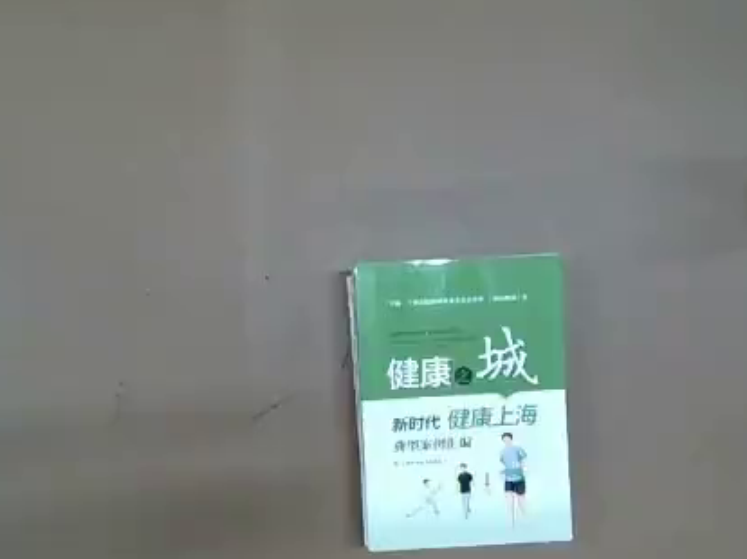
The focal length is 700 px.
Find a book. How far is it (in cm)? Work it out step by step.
Position in the image: (459, 338)
Edges: (453, 260), (466, 544)
Size in the image = √((466 - 453)² + (544 - 260)²) = 284 px
Physical size ≈ 23.5 cm
Depth = focal length · physical size / size in the image = 700 · 23.5 / 284 = 57.9 cm
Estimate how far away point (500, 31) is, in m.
0.61
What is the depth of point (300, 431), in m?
0.61
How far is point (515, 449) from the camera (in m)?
0.58
